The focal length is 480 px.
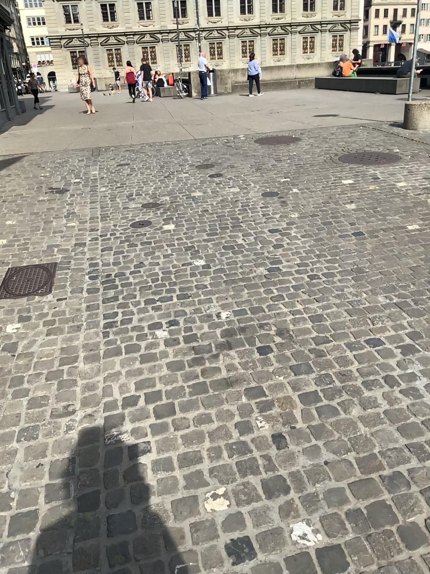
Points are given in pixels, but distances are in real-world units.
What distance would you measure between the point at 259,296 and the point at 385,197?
223 cm

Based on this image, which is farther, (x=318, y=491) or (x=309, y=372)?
(x=309, y=372)

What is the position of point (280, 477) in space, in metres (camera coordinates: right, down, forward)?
(0.25, 0.73, 1.77)

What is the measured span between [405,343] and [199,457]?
125cm

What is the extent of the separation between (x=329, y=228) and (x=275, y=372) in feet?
6.30

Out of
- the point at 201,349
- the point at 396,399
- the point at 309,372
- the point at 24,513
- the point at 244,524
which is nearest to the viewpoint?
the point at 244,524

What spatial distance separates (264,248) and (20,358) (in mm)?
1920

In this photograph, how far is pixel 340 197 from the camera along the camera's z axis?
15.1 ft

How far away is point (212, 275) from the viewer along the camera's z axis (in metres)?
3.31

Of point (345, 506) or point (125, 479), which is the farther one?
point (125, 479)

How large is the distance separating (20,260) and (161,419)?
220 centimetres

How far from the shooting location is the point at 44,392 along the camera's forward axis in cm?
231

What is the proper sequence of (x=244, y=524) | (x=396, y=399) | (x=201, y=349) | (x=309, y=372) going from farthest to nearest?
(x=201, y=349) → (x=309, y=372) → (x=396, y=399) → (x=244, y=524)

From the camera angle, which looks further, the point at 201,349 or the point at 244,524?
the point at 201,349

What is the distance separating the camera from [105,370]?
2.44 meters

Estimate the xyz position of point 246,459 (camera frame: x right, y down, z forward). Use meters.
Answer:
(0.13, 0.70, 1.86)

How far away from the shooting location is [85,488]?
179 cm

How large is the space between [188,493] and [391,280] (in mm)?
1968

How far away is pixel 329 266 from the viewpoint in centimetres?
331

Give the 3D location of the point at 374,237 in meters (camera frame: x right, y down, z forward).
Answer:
(1.24, -0.33, 3.70)

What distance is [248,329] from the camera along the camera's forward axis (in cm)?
268

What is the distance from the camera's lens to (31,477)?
186 cm

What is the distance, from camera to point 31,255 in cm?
380
